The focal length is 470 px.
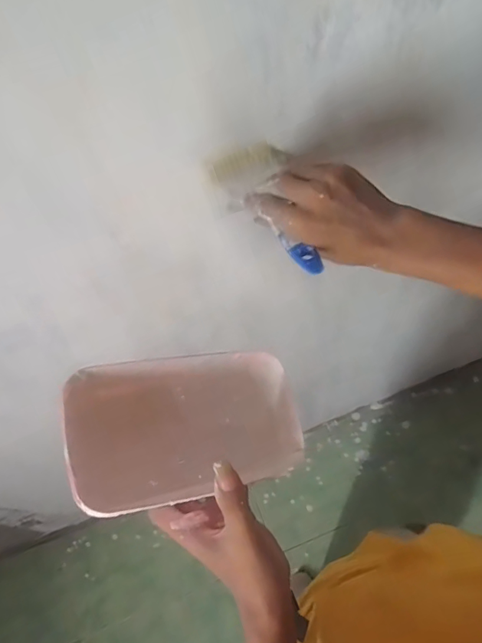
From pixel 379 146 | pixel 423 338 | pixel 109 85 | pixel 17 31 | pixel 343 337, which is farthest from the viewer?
pixel 423 338

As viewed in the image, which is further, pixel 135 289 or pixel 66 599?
pixel 66 599

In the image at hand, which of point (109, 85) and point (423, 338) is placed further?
point (423, 338)

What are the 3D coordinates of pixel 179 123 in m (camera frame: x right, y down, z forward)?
(-0.056, -0.181, 0.451)

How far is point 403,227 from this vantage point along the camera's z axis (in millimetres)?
404

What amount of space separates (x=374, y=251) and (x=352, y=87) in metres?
0.197

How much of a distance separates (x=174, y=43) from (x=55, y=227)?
0.215m

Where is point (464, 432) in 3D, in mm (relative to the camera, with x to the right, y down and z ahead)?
(735, 368, 1476)

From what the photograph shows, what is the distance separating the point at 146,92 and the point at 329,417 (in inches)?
49.30

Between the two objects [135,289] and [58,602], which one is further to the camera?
[58,602]

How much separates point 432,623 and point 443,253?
281 millimetres

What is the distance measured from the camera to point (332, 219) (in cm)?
39.9

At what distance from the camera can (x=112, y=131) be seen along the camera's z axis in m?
0.435

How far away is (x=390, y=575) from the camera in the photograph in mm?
407

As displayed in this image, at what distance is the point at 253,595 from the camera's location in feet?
1.128

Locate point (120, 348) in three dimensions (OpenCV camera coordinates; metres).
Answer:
(-0.178, 0.043, 0.705)

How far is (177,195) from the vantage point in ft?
1.718

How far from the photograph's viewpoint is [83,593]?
1.344m

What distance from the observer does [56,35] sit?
1.205 ft

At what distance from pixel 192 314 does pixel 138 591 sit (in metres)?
1.032

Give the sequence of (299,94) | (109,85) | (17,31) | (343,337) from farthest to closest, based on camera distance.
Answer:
(343,337)
(299,94)
(109,85)
(17,31)

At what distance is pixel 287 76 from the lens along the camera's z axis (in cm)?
45.4

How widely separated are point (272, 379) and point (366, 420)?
118.8cm
